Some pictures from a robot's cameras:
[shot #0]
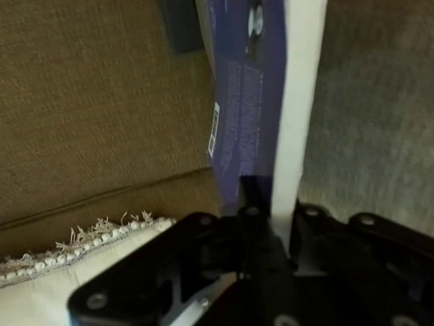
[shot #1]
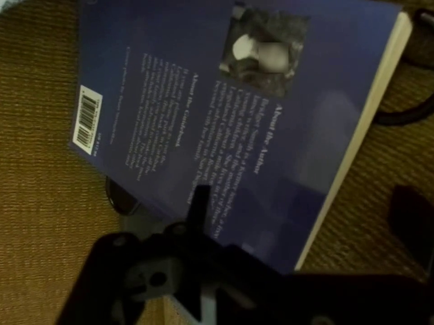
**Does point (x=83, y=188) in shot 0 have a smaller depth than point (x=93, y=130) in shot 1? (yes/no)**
No

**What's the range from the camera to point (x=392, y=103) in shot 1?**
Approximately 0.159 m

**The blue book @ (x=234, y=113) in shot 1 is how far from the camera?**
Approximately 0.190 m

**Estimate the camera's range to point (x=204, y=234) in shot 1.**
Approximately 0.115 m

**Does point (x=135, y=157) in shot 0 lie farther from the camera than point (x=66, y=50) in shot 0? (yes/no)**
Yes

